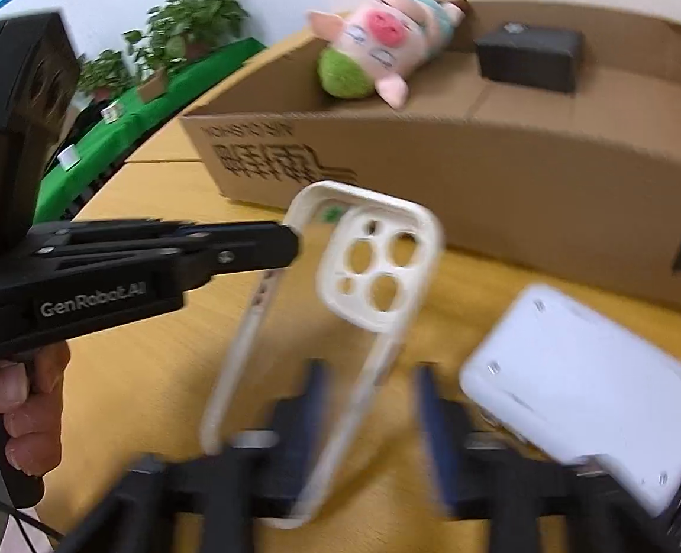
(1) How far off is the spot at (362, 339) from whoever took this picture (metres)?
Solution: 0.184 m
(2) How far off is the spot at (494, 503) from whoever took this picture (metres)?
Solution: 0.053 m
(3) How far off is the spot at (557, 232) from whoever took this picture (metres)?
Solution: 0.143 m
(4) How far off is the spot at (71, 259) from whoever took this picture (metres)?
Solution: 0.092 m
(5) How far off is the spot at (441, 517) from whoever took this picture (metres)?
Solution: 0.118 m
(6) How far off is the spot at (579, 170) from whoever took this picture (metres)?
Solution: 0.113 m
